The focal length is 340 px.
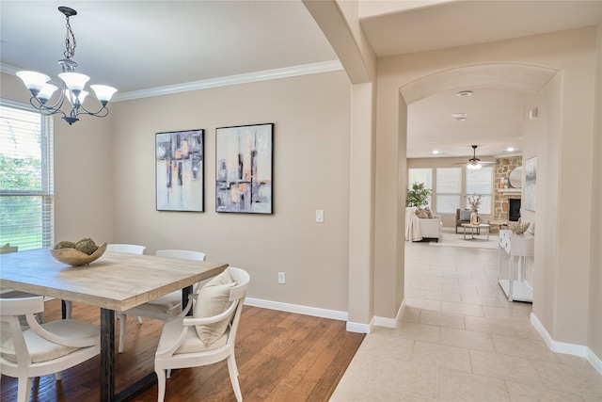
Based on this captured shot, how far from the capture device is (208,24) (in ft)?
8.80

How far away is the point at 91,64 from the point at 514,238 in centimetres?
496

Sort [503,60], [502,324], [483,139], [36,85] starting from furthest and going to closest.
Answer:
[483,139] → [502,324] → [503,60] → [36,85]

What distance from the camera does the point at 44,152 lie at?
13.0 feet

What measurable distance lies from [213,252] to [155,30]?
7.99ft

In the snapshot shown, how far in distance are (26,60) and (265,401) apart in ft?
12.9

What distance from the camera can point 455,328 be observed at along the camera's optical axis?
3.22m

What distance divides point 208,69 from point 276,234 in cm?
194

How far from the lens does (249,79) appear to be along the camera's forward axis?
3.81 meters

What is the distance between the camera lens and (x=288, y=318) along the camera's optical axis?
11.5ft

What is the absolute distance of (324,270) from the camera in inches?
140

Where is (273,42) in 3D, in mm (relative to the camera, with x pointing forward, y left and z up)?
(3008, 247, 1406)

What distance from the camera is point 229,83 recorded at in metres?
3.94

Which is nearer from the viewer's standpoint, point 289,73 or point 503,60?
point 503,60

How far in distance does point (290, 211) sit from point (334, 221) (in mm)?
515

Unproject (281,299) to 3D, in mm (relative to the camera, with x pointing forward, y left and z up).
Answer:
(3768, 215, -1101)

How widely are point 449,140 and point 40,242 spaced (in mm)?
8181

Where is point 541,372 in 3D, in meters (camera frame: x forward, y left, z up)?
(2.42, -1.72, -1.22)

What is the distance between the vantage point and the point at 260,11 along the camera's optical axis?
250 centimetres

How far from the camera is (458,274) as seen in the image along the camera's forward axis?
214 inches

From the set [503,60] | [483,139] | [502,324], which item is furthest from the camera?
[483,139]

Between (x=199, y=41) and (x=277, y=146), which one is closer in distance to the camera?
(x=199, y=41)

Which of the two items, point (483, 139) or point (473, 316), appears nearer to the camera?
point (473, 316)
